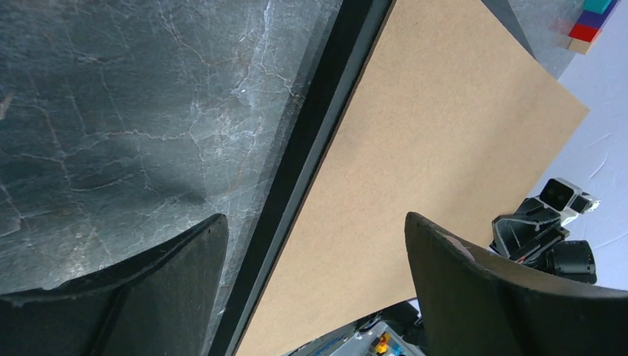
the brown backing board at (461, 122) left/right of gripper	right
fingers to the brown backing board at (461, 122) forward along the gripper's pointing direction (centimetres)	12
